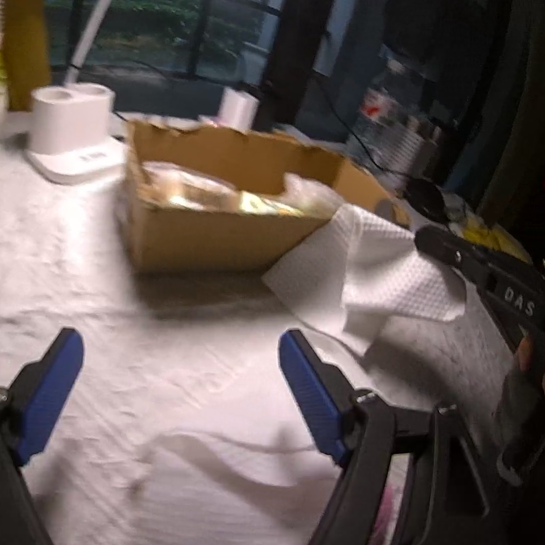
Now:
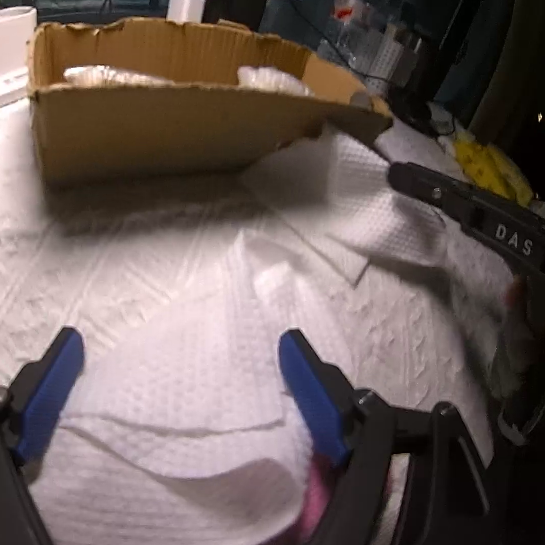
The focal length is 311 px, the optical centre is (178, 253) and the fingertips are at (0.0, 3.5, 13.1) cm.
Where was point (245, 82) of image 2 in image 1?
[291, 190]
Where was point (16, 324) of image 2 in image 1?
[119, 385]
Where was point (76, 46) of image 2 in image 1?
[157, 144]
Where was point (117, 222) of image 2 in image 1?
[196, 311]
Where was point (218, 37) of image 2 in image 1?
[273, 146]
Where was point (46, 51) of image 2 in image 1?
[132, 145]
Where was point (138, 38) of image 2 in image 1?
[208, 143]
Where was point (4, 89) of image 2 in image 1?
[83, 166]
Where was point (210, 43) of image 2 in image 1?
[265, 151]
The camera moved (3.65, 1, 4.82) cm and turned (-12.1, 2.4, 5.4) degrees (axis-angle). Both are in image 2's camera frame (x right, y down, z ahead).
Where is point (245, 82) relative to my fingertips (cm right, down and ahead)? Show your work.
In image 1: (291, 190)
Lens distortion: large, but it mostly cancels out here
Without the rotation = (291, 190) rotated by (12.1, -2.4, -5.4) degrees = (274, 108)
Disparity in x = 274 - 245 = 29 px
Pixels from centre = 274 - 178 = 96 px
Depth = (focal length * move right - pixels from centre * move ahead) / disparity = (311 * 3.65 - 96 * 4.82) / 29 = (1135.15 - 462.72) / 29 = 672.43 / 29 = 23.2 cm
Right of the camera: about 5.7 cm
Down from the camera: about -14.5 cm
From the fingertips = (right, down, depth) - fingertips = (5.7, -14.5, 23.2) - (0.0, 3.5, 13.1) = (5.7, -18.0, 10.1) cm
Between the fingers? no
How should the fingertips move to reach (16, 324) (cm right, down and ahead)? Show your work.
In image 1: (119, 385)
Lens distortion: too large to triangulate
Depth by eye: about 11.9 cm
Right of the camera: about -7.0 cm
Down from the camera: about 3.1 cm
From the fingertips = (right, down, depth) - fingertips = (-7.0, 3.1, 11.9) - (0.0, 3.5, 13.1) = (-7.0, -0.4, -1.2) cm
Between the fingers? no
